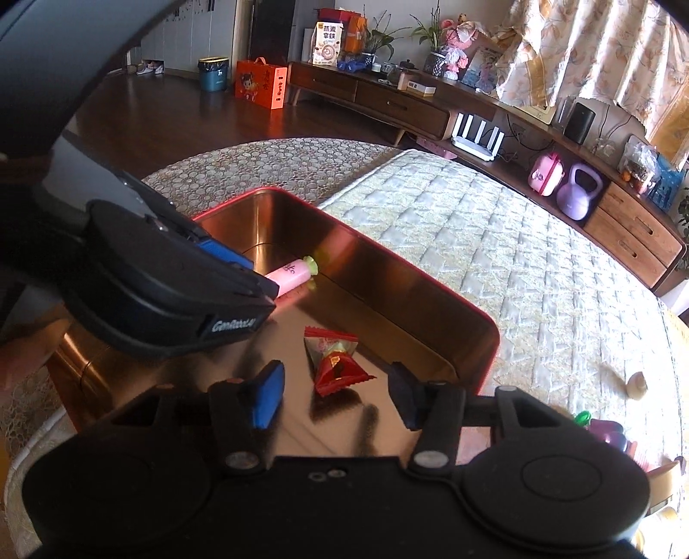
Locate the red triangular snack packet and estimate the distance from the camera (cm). x=338, y=359, 16.7 centimetres
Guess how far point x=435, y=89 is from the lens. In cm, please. 141.4 centimetres
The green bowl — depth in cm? not found
